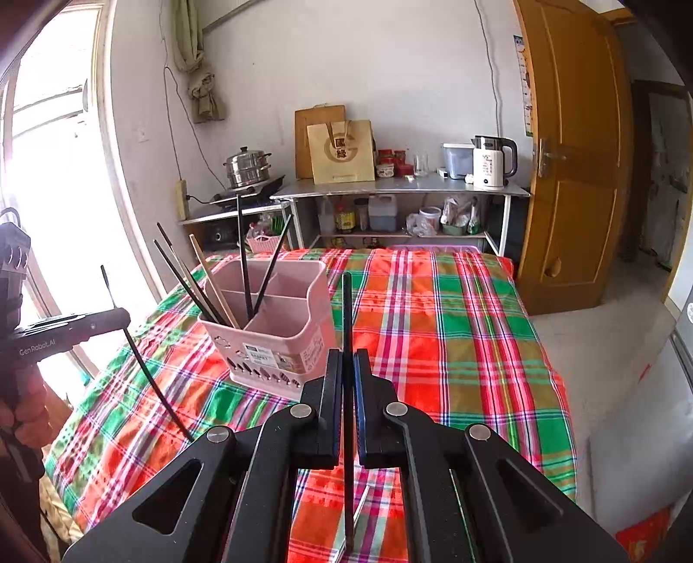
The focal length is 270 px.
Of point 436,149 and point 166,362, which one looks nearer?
point 166,362

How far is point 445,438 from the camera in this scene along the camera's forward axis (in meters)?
0.064

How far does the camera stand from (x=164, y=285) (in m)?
1.283

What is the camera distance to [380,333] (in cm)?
38.6

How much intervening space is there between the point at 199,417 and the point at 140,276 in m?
1.367

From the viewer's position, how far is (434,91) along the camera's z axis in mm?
1109

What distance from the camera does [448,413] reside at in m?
0.258

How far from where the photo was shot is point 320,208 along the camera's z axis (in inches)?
58.00

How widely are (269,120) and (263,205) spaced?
0.675 m

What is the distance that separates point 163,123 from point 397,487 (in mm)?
1763

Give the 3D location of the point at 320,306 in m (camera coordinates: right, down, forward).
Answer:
(-0.026, 0.017, 0.282)

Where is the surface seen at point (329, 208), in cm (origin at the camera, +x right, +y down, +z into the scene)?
(-8.7, -47.5, 148.4)

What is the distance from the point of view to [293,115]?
1.338 m

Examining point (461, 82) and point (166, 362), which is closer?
point (166, 362)

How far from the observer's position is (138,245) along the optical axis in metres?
1.127

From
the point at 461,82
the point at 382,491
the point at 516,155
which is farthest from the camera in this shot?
the point at 461,82

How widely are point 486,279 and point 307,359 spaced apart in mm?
378

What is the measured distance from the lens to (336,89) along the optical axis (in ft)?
3.980

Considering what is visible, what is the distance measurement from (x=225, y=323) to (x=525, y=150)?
1.732 metres

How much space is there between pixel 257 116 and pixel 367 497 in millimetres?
1834

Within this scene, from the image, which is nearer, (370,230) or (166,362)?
(166,362)

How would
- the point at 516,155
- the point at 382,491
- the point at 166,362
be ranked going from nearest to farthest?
1. the point at 382,491
2. the point at 166,362
3. the point at 516,155

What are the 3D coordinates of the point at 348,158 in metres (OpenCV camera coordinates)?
(0.019, -0.648, 1.199)
